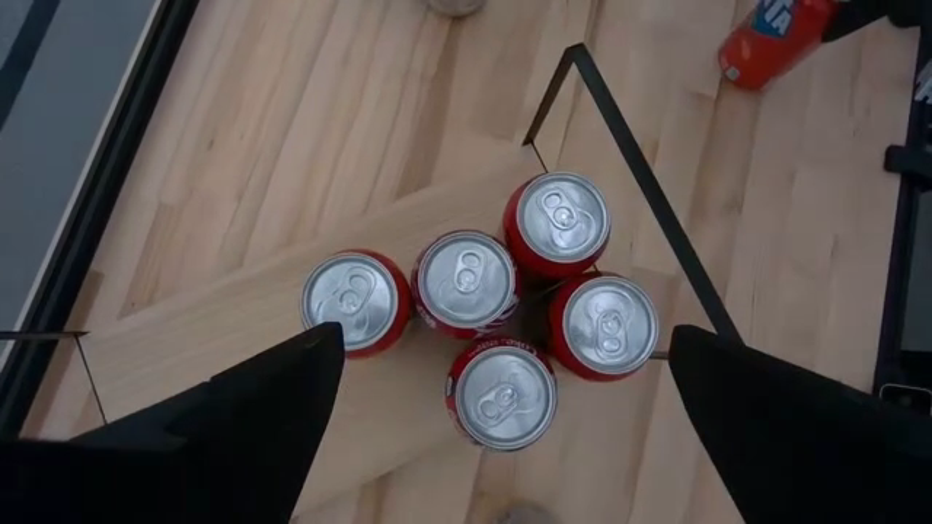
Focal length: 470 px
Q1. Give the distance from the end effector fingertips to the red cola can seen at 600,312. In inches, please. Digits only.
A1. 6.6

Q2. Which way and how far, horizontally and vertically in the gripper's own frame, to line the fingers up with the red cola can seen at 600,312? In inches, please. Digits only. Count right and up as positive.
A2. (2.5, -2.3)

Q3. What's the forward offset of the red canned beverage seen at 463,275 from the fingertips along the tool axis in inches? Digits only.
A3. 6.0

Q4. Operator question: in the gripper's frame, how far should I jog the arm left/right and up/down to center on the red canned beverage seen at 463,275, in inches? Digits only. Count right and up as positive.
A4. (-0.5, -1.6)

